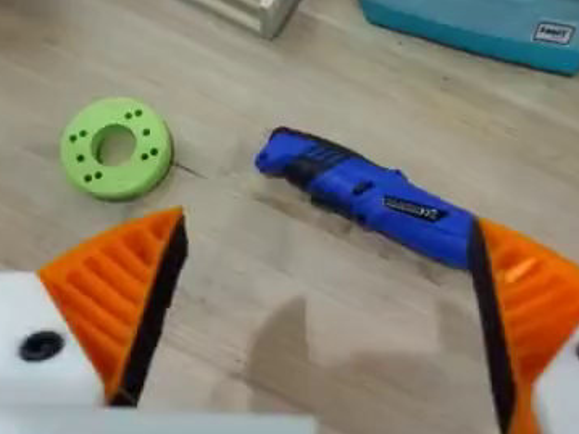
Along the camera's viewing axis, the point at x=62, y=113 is 52.2 cm out.
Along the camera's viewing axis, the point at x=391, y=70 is 53.1 cm out.
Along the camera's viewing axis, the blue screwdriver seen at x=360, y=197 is 43.5 cm out.
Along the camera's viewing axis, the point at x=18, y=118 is 52.1 cm out.
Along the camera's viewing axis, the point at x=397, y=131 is 51.8 cm out.
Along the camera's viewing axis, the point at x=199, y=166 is 51.0 cm out.
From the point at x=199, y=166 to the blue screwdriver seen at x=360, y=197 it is 15.3 cm.
